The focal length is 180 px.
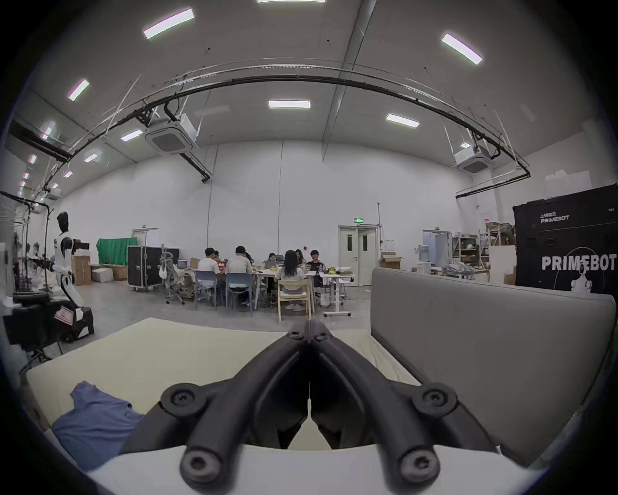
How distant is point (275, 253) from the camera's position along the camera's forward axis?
235.11 inches

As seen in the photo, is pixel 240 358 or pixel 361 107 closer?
pixel 240 358

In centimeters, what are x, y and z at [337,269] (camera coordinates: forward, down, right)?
(343.1, 40.5, 53.7)

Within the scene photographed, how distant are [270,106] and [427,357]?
19.985ft

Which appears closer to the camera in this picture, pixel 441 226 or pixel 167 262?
pixel 167 262

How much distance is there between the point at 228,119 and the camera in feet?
15.11

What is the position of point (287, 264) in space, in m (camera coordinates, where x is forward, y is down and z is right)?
(2.865, 0.256, -0.335)

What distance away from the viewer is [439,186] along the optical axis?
682.4cm

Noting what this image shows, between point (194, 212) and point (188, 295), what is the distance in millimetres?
3409

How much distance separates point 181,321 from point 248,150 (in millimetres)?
6081

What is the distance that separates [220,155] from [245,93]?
2.89 metres

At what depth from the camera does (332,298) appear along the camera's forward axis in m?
4.06

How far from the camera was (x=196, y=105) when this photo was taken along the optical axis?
361.7 centimetres

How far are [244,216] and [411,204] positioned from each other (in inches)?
253.61

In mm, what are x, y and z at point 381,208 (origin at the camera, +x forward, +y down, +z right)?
(6424, -1479, 2726)

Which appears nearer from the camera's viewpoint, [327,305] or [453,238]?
[327,305]

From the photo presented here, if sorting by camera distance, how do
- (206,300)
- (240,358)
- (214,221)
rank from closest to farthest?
(240,358), (206,300), (214,221)

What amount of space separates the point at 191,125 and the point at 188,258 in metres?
4.58

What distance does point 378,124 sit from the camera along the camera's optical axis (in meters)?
5.07

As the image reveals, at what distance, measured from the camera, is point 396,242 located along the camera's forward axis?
642.0 cm

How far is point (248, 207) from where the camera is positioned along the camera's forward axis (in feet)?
19.50

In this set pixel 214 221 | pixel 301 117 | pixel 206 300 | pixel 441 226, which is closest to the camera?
pixel 206 300

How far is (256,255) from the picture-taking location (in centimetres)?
590.0
